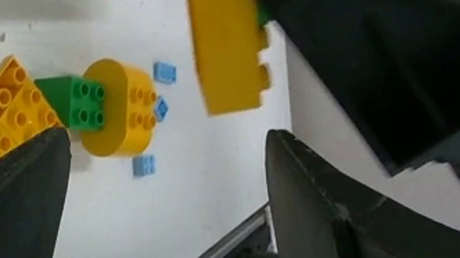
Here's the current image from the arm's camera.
The camera is staying still. Which way should the green lego seen at [76, 97] move so it's centred from side to side in the photo? Answer: right
Name the horizontal direction in the image that the yellow lego seen at [129, 121] should be moved to align with the gripper. Answer: right
